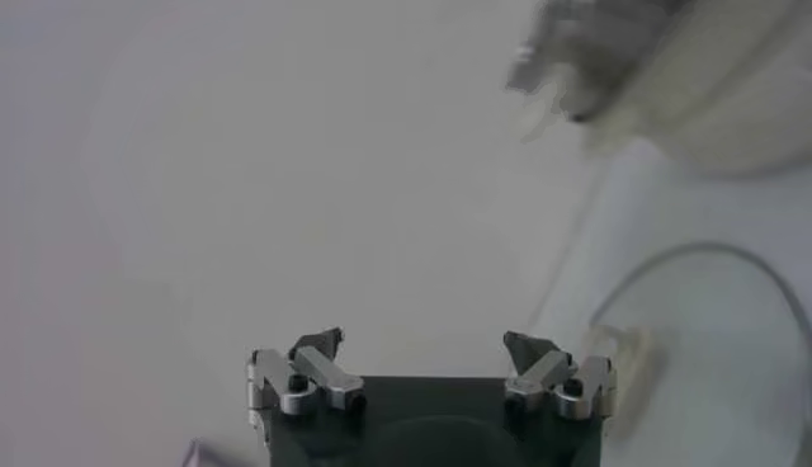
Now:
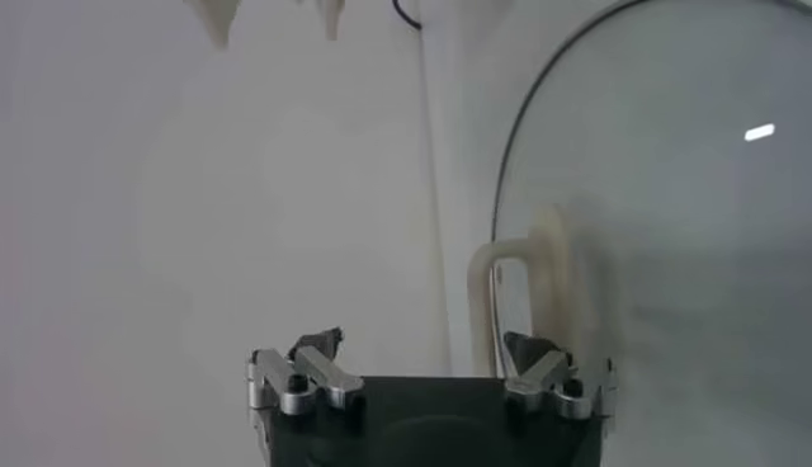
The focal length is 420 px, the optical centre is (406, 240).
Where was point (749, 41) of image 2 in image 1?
[746, 265]
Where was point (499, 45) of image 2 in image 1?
[630, 168]
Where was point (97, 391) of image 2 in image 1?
[271, 288]
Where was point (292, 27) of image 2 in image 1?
[480, 79]
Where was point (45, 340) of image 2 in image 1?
[251, 243]
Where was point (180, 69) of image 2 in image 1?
[392, 87]
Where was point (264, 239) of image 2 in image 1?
[410, 225]
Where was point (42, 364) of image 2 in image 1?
[245, 258]
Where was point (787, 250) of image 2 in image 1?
[723, 366]
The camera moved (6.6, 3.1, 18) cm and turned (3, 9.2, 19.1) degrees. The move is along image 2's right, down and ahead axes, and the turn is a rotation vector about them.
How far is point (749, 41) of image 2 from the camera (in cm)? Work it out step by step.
In image 1: (746, 265)
Lens distortion: small
With the camera's turn undone = (746, 265) rotated by (-3, -9.2, -19.1) degrees = (641, 193)
Disparity in y = 193 - 41 = 152 px
Pixels from centre = 193 - 240 = -47 px
Depth = (focal length * move down - pixels from centre * move ahead) / disparity = (420 * 3.1 - (-47) * 18) / 152 = (1302 - (-846)) / 152 = 2148 / 152 = 14.1 cm
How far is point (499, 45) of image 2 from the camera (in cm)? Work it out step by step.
In image 1: (630, 168)
Lens distortion: small
With the camera's turn undone = (630, 168) rotated by (-3, -9.2, -19.1) degrees = (520, 140)
Disparity in y = 140 - 45 = 95 px
Pixels from centre = 140 - 240 = -100 px
Depth = (focal length * move down - pixels from centre * move ahead) / disparity = (420 * 3.1 - (-100) * 18) / 95 = (1302 - (-1800)) / 95 = 3102 / 95 = 32.7 cm
